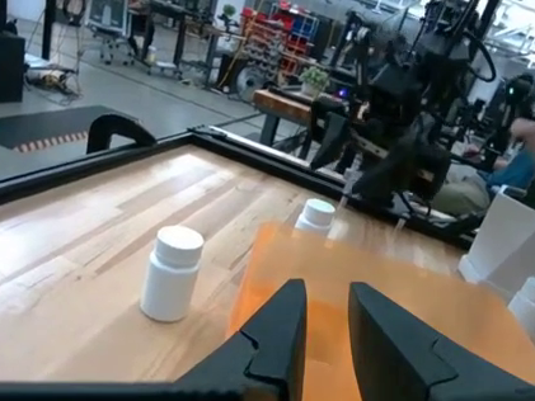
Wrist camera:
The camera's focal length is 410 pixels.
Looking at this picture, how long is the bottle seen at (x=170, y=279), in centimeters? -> 7.9 cm
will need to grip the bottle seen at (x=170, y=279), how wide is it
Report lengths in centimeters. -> 3.7 cm
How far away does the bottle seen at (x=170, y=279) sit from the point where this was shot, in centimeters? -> 31.4 cm
